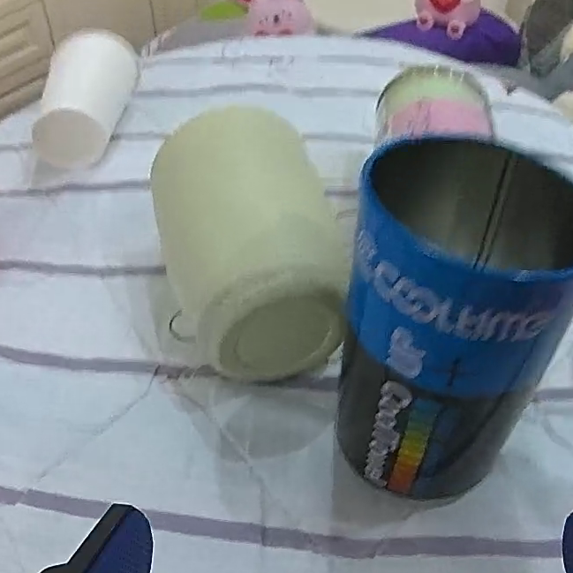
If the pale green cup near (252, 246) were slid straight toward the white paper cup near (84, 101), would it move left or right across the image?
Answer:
Left.
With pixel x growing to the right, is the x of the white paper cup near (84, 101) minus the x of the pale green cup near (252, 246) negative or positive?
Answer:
Negative.
